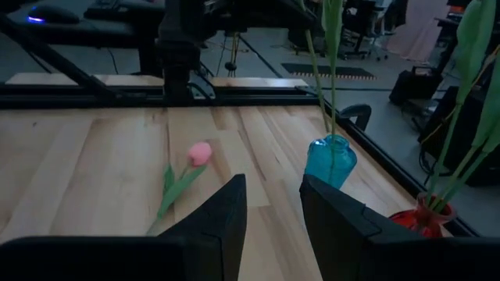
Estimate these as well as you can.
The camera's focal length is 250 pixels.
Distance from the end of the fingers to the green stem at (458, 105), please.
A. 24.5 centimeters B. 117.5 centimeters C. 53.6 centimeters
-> A. 24.5 centimeters
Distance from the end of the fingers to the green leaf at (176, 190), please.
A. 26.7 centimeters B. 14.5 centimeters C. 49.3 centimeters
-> A. 26.7 centimeters
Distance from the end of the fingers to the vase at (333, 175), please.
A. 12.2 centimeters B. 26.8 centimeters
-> B. 26.8 centimeters
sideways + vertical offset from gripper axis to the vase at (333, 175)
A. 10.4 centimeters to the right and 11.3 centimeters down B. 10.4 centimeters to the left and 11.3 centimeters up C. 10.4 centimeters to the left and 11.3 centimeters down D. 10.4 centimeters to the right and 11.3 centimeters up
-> A. 10.4 centimeters to the right and 11.3 centimeters down
